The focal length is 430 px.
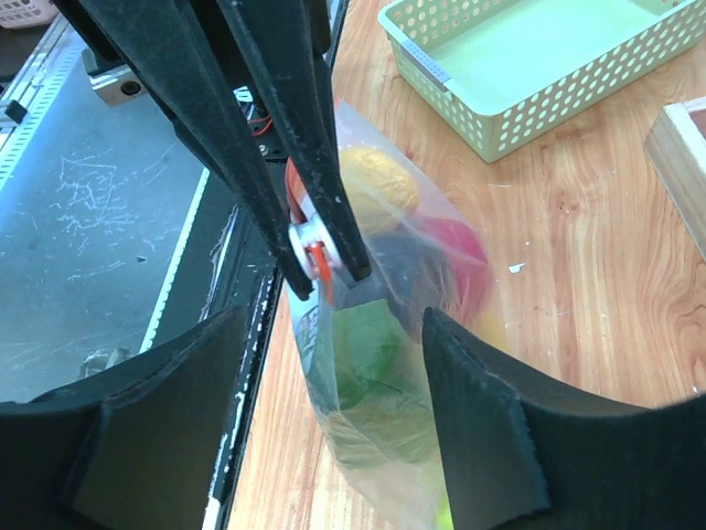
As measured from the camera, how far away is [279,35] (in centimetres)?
8.7

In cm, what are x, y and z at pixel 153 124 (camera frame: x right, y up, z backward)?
(-27.9, 19.7, -60.8)

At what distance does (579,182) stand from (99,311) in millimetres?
526

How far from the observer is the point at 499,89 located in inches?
19.31

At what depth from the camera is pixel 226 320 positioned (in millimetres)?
129

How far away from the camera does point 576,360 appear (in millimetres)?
347

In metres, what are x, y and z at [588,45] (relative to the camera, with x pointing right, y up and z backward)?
(0.276, 0.250, -0.491)

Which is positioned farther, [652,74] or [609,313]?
[652,74]

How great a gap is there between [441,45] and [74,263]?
0.532m

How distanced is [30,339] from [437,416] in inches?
20.81

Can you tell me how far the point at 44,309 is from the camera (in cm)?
49.7

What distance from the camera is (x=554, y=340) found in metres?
0.358

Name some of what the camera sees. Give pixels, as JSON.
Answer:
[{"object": "clear crinkly zip-top bag", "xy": [386, 387]}, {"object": "fake food", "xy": [370, 345]}]

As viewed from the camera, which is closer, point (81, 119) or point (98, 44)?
point (98, 44)

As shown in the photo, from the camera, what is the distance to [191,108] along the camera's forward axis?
91 mm

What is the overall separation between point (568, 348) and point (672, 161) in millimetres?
194

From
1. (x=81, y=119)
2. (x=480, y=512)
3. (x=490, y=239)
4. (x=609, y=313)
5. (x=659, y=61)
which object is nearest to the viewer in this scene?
(x=480, y=512)

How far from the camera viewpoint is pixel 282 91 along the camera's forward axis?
0.091m
